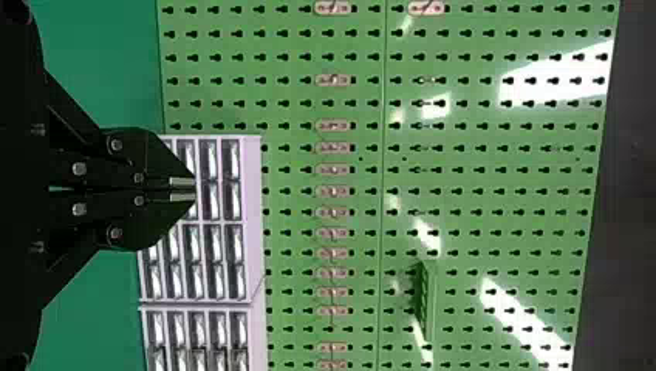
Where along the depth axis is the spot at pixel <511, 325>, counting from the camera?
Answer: 32.4 in
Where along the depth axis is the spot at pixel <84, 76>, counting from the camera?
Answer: 20.3 in
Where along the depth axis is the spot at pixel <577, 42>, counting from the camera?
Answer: 28.3 in
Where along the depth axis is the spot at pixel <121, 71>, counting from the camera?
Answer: 23.7 in
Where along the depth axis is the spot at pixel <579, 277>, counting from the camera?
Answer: 31.5 in
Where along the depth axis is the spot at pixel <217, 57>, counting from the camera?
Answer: 29.7 in
